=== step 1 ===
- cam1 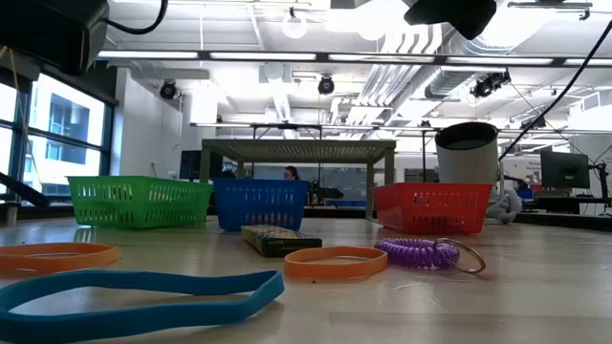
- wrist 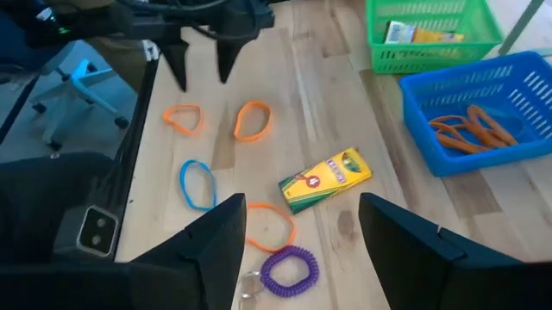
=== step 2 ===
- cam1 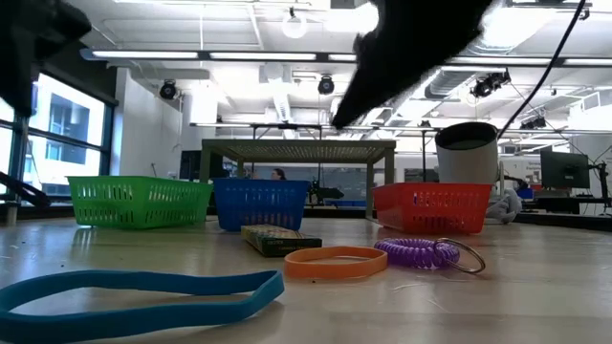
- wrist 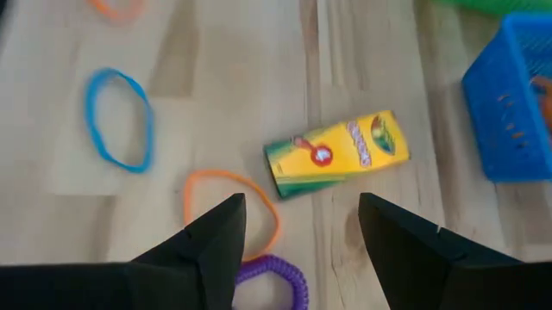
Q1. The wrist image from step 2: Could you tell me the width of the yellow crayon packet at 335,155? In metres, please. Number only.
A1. 0.036

